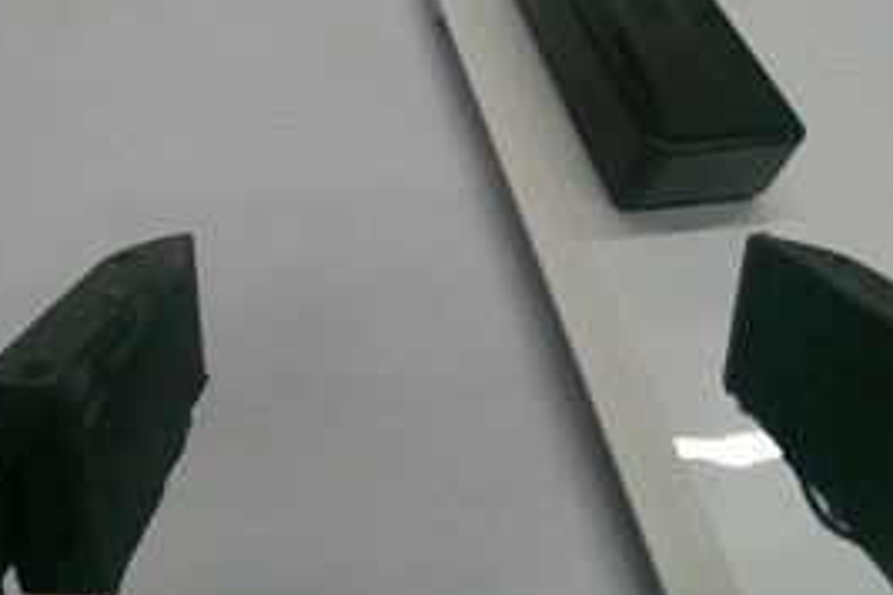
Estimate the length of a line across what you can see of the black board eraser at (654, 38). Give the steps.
Actual size ≈ 5.4 cm
Edge pixels: (560, 84), (717, 9)
Size in pixels = √((717 − 560)² + (84 − 9)²) = 174 px
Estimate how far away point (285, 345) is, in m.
0.188
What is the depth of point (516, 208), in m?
0.213
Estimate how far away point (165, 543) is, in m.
0.158
